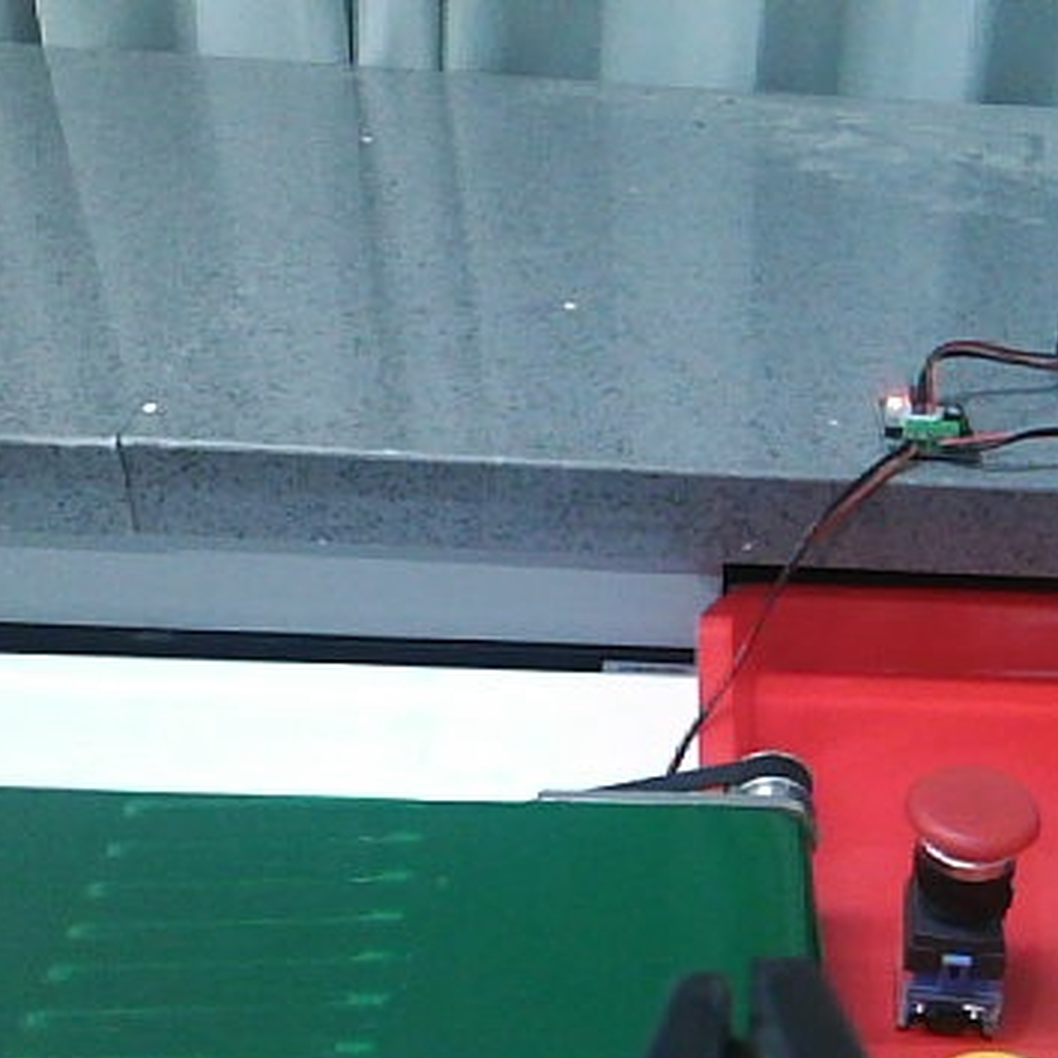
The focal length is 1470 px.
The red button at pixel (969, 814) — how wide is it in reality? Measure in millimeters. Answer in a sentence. My estimate is 36 mm.
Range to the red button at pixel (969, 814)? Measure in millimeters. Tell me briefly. Roughly 410 mm from the viewpoint.
